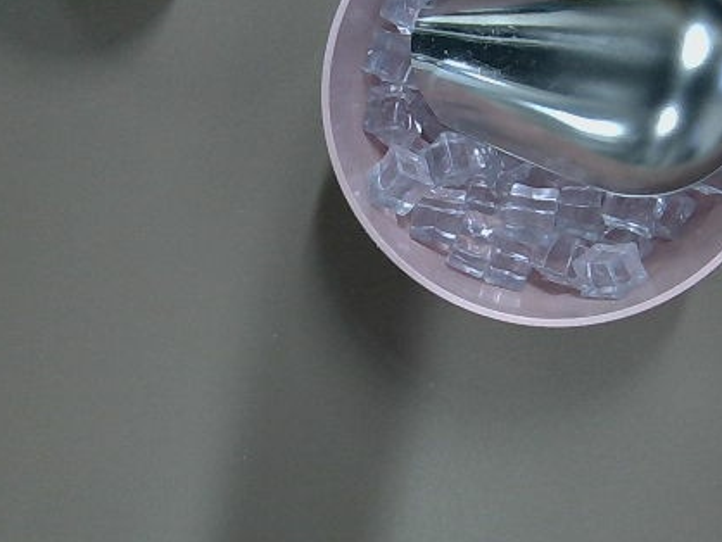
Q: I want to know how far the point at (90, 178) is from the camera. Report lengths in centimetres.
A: 45.7 centimetres
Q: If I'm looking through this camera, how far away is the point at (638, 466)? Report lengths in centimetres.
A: 41.2 centimetres
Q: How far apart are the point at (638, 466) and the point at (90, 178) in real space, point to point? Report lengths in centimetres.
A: 33.7 centimetres
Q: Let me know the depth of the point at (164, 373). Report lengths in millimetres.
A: 446 millimetres
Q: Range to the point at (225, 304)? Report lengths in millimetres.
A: 444 millimetres
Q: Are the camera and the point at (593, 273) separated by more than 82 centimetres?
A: No
